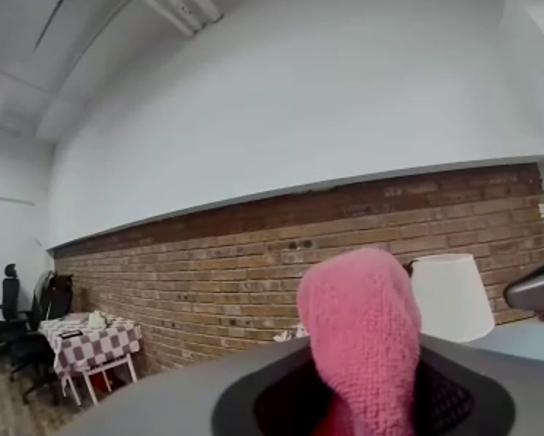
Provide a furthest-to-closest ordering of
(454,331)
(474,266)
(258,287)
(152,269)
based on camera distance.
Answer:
(152,269)
(258,287)
(474,266)
(454,331)

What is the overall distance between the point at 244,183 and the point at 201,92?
65.5cm

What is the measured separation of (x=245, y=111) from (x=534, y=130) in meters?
1.216

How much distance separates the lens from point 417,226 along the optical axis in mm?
706

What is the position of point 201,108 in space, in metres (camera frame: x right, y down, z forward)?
(-0.393, -0.569, 1.150)

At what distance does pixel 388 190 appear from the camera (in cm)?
77.7

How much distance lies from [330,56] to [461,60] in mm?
563

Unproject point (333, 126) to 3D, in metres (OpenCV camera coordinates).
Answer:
(0.216, -0.354, 0.782)

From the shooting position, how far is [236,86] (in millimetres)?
1052

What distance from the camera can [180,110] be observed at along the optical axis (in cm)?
124.5

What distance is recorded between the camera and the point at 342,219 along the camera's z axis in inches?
33.91

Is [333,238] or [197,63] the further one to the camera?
[197,63]

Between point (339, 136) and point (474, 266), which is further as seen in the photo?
point (339, 136)

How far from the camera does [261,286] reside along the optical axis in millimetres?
1014

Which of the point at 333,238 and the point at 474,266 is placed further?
the point at 333,238

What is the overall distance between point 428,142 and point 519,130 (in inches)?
14.98

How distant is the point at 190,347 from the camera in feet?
4.019

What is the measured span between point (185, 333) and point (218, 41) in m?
1.733

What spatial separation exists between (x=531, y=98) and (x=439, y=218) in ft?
2.129

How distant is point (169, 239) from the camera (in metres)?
1.356

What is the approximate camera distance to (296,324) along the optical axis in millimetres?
911

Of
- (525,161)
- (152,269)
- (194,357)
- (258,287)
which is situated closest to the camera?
(525,161)

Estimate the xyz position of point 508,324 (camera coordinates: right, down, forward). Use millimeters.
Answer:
(861, 426, 461)
